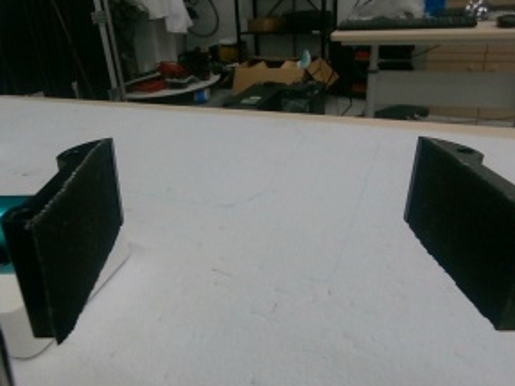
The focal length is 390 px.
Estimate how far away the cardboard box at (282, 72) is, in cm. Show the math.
Real size ≈ 68.1 cm
Opposite edges: (234, 77), (329, 68)
Size in the image = √((329 - 234)² + (77 - 68)²) = 95 px
Distance = focal length · real size / size in the image = 390 · 68.1 / 95 = 279.6 cm
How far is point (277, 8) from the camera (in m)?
3.39
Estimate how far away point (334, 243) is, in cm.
24.2
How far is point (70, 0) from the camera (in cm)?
210.3
